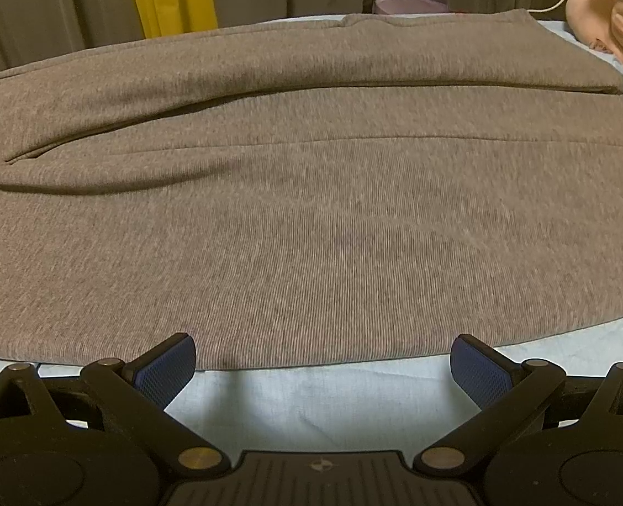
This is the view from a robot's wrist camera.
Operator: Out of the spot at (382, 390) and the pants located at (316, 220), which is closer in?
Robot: spot at (382, 390)
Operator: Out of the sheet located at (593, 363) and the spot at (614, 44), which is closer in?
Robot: sheet located at (593, 363)
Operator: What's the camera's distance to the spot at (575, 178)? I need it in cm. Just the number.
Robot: 27.5
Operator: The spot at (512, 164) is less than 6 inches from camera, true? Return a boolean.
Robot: false
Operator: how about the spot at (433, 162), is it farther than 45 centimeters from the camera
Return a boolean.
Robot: false
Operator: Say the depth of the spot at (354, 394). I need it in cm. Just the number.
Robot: 19.1
